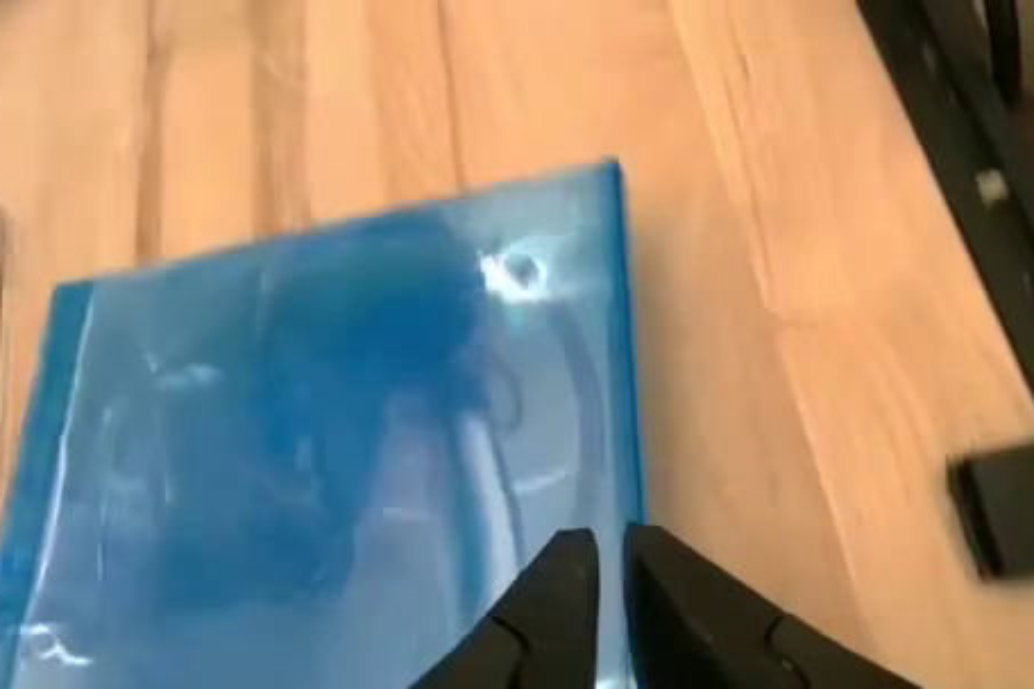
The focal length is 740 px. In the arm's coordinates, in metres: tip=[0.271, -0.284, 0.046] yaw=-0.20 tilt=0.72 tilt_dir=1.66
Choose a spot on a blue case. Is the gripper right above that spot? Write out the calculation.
Blue case: pixel (329, 420)
Going straight down, the gripper lands at: (648, 588)
Offset right in the picture: about -0.070 m
Offset up in the picture: about 0.039 m
Picture right, in the arm's axes = (cos(yaw), sin(yaw)) = (cos(-0.20), sin(-0.20)) = (0.980, -0.199)
Picture up, in the arm's axes = (-sin(yaw), cos(yaw)) = (0.199, 0.980)
Move = offset right * picture right + offset up * picture up = -0.070 * (0.980, -0.199) + 0.039 * (0.199, 0.980) = (-0.061, 0.052) m
New position = tip + move = (0.271, -0.284) + (-0.061, 0.052) = (0.210, -0.232) m
Length of the move = sqrt((-0.061)^2 + 0.052^2) = 0.080 m
Lined up (within 0.02 m)? 0.080 >= 0.02, so no
